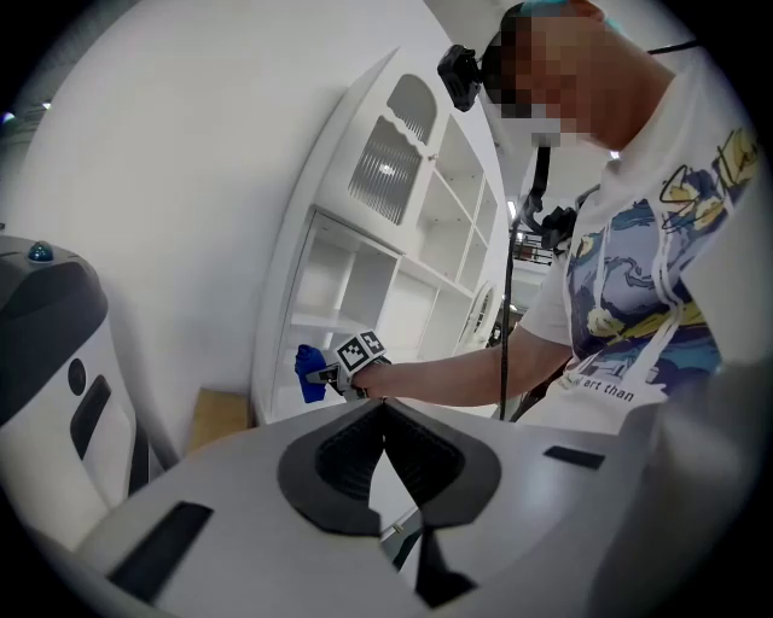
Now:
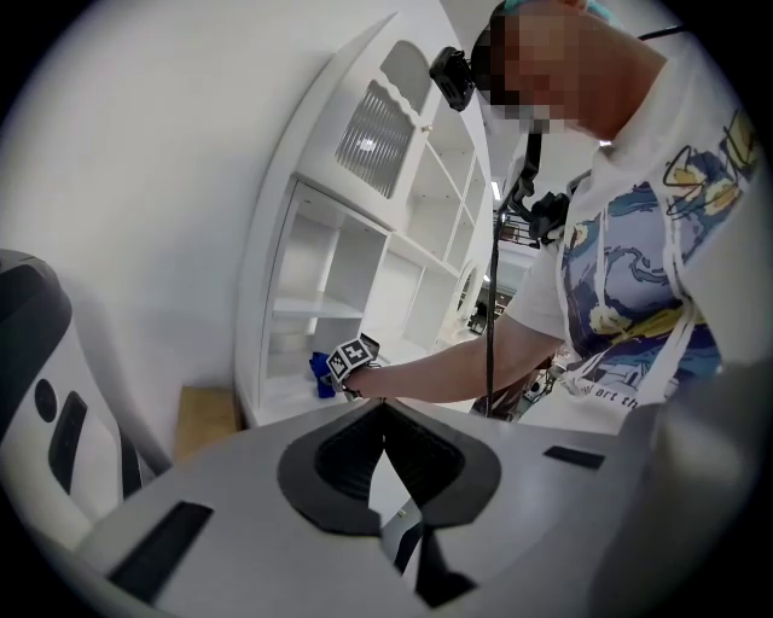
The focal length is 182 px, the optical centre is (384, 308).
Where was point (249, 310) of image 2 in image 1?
[269, 323]
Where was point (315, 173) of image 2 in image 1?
[331, 204]
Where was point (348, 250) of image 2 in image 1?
[362, 272]
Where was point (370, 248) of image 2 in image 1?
[381, 270]
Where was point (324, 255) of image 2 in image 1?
[340, 276]
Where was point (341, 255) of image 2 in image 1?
[356, 276]
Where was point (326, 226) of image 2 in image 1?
[343, 249]
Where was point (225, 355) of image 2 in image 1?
[244, 363]
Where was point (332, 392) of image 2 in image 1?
hidden
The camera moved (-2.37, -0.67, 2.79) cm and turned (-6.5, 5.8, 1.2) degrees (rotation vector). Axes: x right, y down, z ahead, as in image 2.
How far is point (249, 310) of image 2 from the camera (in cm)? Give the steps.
Match in image 1: (269, 323)
Lens distortion: too large to triangulate
Depth by eye: about 34.6 cm
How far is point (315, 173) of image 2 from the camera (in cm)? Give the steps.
Match in image 1: (331, 204)
Lens distortion: too large to triangulate
Depth by eye: about 26.3 cm
